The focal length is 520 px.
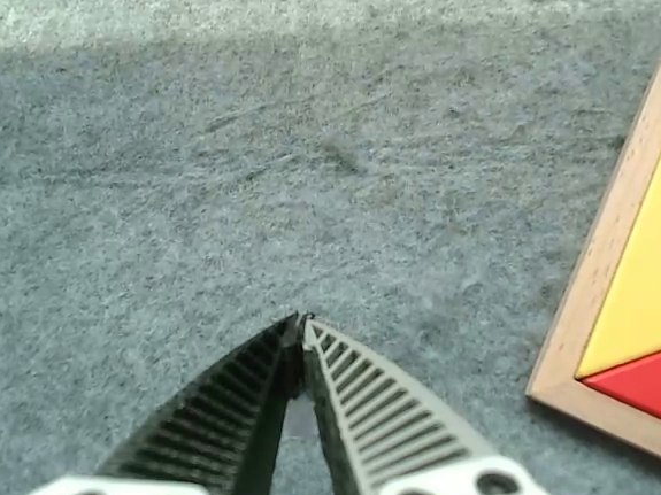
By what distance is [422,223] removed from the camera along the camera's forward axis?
0.175 metres

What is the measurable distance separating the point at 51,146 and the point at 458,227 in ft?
0.527

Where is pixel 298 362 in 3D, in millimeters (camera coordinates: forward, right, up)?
(124, -8, -28)

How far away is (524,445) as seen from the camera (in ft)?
0.495

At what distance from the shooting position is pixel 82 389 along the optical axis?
0.576 ft

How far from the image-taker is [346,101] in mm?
192

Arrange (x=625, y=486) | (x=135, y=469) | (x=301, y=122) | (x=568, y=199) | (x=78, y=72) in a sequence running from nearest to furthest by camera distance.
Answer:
(x=135, y=469) < (x=625, y=486) < (x=568, y=199) < (x=301, y=122) < (x=78, y=72)

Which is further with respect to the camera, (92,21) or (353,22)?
(92,21)

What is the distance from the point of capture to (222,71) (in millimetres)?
205

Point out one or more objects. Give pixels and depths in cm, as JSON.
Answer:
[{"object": "grey carpet", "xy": [191, 152], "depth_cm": 19.7}]

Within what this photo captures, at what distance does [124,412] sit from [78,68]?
0.141m

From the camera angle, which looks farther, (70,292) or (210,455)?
(70,292)

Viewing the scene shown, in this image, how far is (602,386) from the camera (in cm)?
14.5

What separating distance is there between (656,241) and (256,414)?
0.127 meters

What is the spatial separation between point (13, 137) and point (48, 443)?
12.2cm

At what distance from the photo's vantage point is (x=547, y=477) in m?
0.148

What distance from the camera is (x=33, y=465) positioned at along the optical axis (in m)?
0.171

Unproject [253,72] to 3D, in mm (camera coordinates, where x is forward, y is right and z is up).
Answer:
(202, -30, 68)
